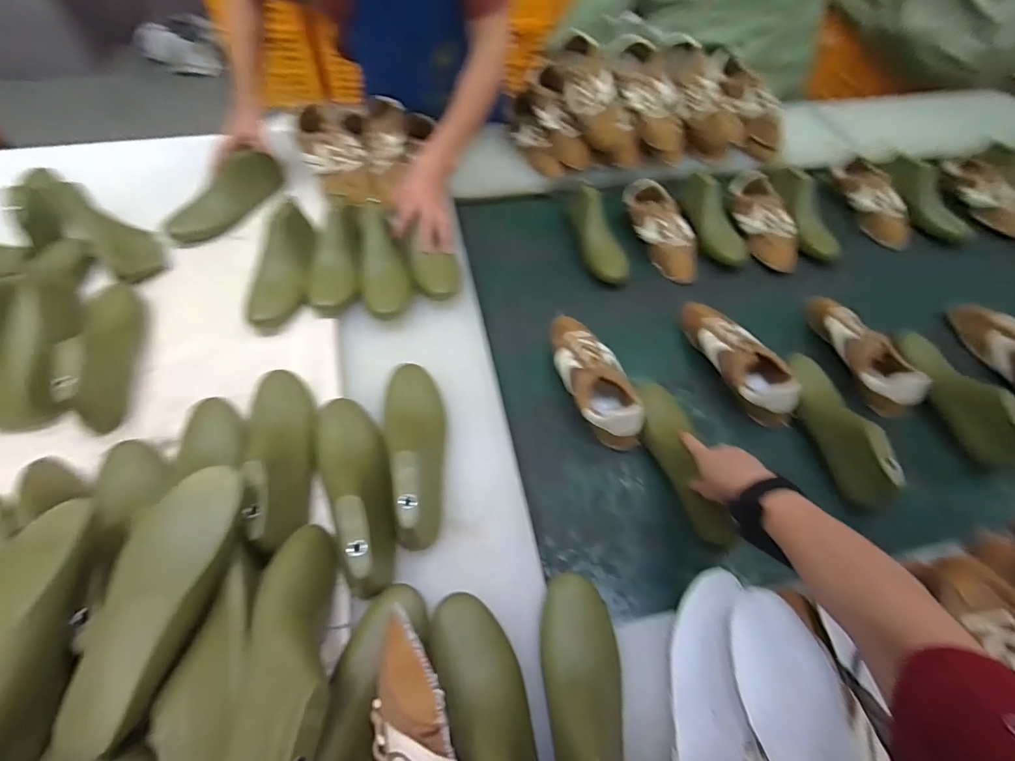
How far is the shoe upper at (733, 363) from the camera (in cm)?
76.6
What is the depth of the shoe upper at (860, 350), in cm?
79.8
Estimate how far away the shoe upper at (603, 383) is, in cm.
72.2
